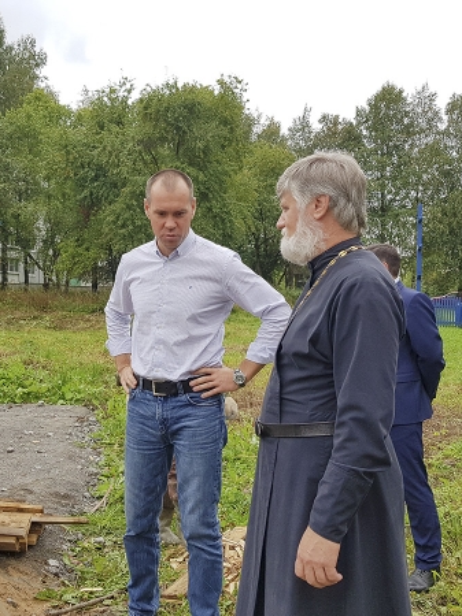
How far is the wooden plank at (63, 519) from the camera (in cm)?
483.6
